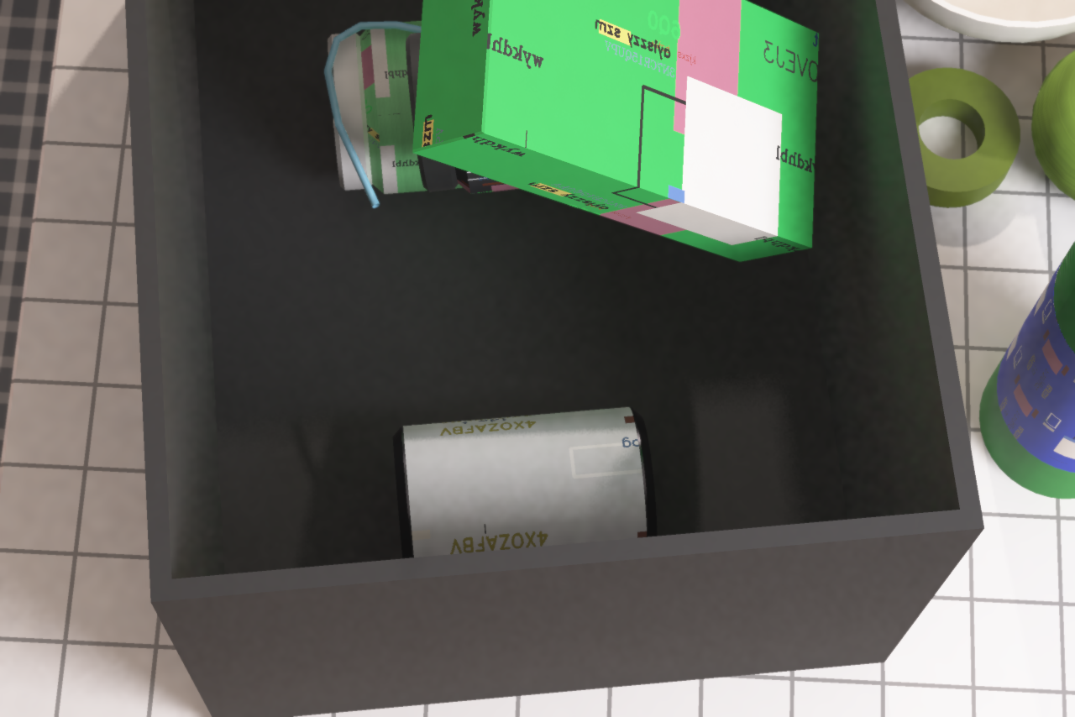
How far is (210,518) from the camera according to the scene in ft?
3.299

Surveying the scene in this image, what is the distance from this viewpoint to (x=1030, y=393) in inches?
39.60

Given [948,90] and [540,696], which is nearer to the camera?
[540,696]

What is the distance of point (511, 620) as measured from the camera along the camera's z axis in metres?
0.905

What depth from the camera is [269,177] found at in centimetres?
112.2

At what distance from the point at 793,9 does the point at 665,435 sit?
0.688 feet

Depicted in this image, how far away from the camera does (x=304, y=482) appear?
1.070 m

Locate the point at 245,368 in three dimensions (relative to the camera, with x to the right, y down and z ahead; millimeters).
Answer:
(-136, 5, 1088)

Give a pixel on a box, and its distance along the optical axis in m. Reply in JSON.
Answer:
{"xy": [631, 112], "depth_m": 0.876}

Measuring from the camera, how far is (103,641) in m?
1.045

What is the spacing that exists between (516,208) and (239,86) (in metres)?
0.149

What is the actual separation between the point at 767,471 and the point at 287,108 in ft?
0.956

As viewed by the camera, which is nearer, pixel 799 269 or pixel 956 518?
pixel 956 518

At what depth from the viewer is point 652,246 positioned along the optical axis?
1.115m

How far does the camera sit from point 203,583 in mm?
830

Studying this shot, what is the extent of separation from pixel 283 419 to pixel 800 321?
24.7 cm

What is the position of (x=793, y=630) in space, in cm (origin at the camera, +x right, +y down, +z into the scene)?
(10.6, 11.3, 97.2)

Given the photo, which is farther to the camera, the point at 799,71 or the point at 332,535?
the point at 332,535
